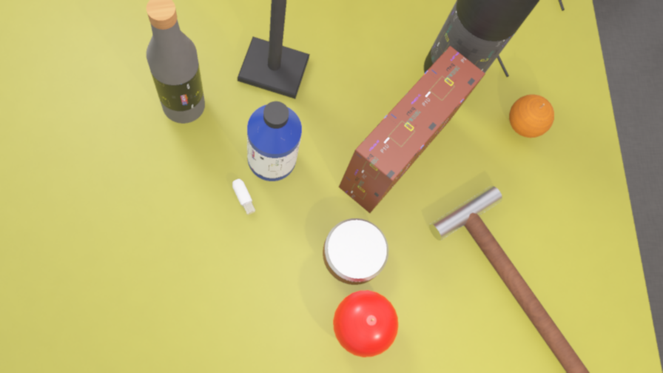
farthest of the hammer at pixel x=507, y=271 and the bottle at pixel x=174, y=64: The hammer.
farthest of pixel x=510, y=49 and pixel x=526, y=283: Pixel x=510, y=49.
farthest of pixel x=392, y=162 and pixel x=536, y=123: Pixel x=536, y=123.
